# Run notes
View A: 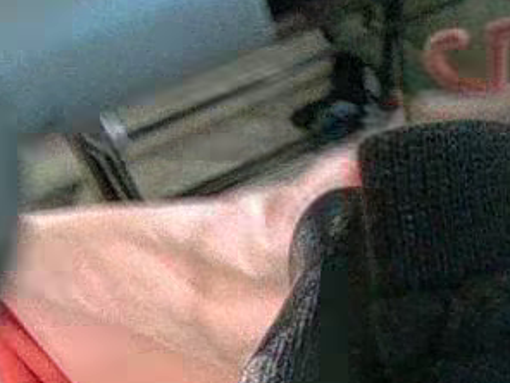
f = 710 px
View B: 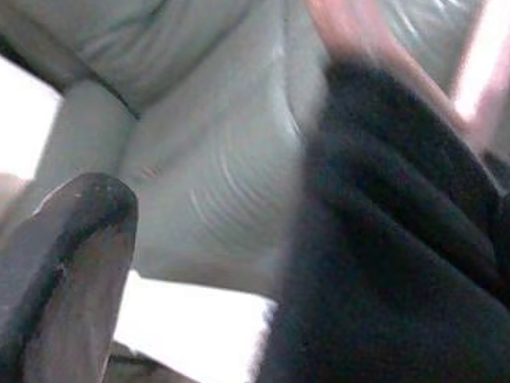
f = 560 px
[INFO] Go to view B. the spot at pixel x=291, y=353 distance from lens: 7.6 centimetres
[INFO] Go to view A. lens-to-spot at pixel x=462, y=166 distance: 6.0 centimetres
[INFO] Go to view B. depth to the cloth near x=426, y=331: 8.9 centimetres
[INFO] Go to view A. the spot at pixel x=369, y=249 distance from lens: 6.2 centimetres
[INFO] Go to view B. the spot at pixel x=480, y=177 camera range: 10.4 centimetres
